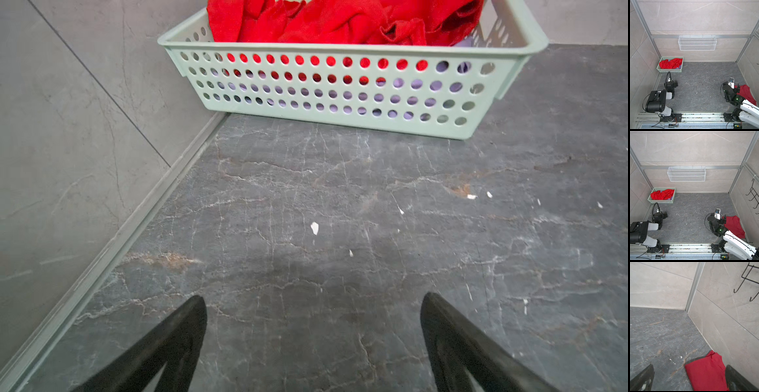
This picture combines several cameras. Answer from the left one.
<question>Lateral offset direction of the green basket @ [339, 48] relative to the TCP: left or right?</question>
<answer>Right.</answer>
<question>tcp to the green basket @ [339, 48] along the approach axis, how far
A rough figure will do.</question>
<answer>Still 15 centimetres.</answer>
